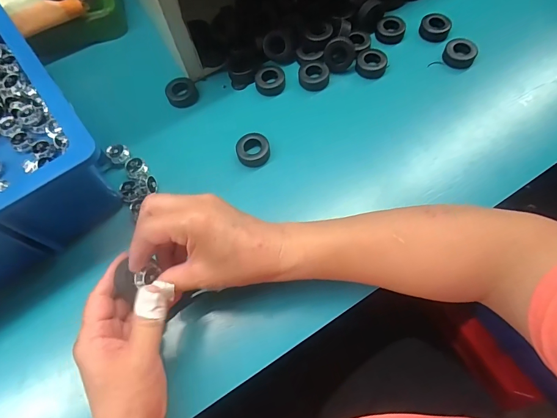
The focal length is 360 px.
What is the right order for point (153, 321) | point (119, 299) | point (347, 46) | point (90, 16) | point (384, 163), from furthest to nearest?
point (90, 16), point (347, 46), point (384, 163), point (119, 299), point (153, 321)

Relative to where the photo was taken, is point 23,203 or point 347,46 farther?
point 347,46

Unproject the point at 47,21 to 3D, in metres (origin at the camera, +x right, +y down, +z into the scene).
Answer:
(-0.301, -0.245, 0.471)

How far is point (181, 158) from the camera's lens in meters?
0.433

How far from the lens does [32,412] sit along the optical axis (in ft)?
1.069

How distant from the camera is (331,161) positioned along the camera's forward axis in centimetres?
42.4

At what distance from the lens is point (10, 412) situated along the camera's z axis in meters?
0.326

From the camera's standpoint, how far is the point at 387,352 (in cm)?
49.5

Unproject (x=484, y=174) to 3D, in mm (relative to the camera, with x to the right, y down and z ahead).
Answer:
(232, -39, 406)

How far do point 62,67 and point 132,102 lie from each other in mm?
113

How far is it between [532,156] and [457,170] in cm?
9.4

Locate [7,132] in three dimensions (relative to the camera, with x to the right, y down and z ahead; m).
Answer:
(-0.329, -0.093, 0.437)

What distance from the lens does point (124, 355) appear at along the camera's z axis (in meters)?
0.264

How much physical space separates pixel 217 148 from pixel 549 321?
0.356m

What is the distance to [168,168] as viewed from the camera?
0.424 metres

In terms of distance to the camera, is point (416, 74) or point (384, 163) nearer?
point (384, 163)

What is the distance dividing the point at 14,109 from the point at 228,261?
36.1 cm

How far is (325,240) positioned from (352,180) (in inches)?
5.29

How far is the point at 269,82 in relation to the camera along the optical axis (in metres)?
0.466

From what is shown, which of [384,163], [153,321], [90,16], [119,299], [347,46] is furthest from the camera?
[90,16]

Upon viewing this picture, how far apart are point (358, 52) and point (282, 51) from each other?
10.0 centimetres

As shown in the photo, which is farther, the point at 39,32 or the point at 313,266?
the point at 39,32

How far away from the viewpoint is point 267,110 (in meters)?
0.458
